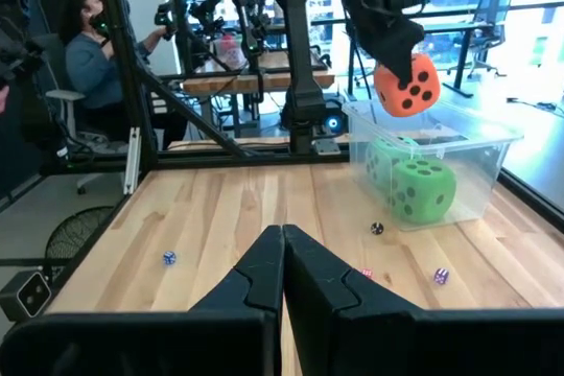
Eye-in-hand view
side-to-side offset of the tiny purple die at (441, 276) from fingertips
=> Right 22.5 cm
Along the gripper's axis, how far is the tiny purple die at (441, 276) ahead of the jaws?
=> 26.6 cm
How much should the hand move up or down, in its own frame, to line up with the tiny purple die at (441, 276)?
=> Down 20.3 cm
